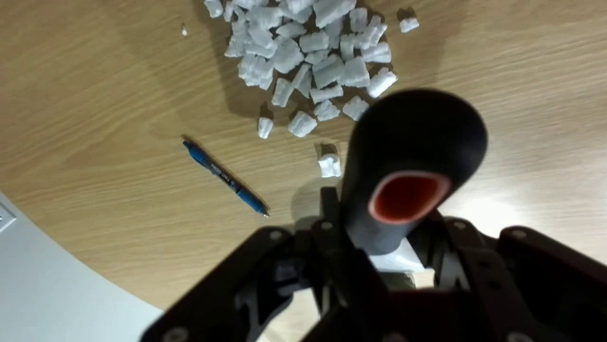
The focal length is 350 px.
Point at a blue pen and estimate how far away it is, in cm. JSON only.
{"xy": [225, 178], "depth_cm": 43.5}
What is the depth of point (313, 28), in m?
0.32
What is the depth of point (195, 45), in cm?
34.6
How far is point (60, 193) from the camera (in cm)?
52.5
